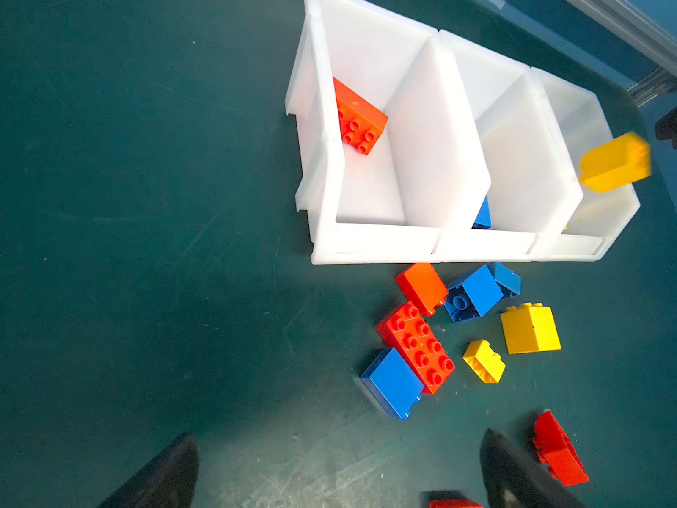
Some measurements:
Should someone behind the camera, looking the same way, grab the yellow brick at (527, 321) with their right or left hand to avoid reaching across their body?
right
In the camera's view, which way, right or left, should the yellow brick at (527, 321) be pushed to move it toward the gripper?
left
